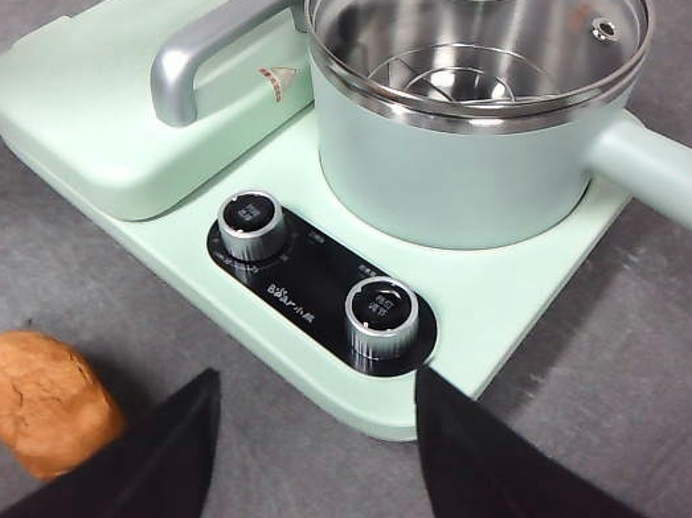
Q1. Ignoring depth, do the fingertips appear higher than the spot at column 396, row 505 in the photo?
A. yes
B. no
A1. A

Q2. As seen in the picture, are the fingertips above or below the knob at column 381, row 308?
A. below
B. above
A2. A

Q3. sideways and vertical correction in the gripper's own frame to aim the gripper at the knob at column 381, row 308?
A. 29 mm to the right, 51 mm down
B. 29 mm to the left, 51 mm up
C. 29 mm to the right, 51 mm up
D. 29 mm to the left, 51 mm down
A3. A

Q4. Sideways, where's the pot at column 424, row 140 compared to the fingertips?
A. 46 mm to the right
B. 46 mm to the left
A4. A

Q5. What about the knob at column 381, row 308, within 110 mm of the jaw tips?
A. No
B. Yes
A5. A

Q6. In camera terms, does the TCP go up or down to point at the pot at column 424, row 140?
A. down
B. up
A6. B

